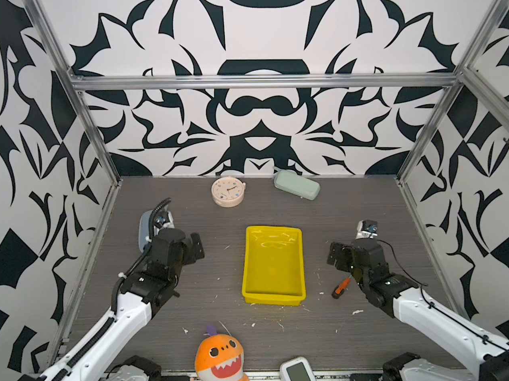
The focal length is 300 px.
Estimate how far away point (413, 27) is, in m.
0.850
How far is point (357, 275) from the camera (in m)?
0.710
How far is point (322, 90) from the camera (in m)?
1.006
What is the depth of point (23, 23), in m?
0.797
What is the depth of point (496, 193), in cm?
81.9
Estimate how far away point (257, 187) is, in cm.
120.4
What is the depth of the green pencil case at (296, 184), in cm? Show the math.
Actual span ≈ 19.9 cm
Endpoints: (273, 174), (319, 193)
Span in pixels = √((319 − 273)² + (193 − 174)²) = 50 px
Depth = focal length × actual span ÷ span in pixels = 300 × 19.9 ÷ 50 = 119.4 cm
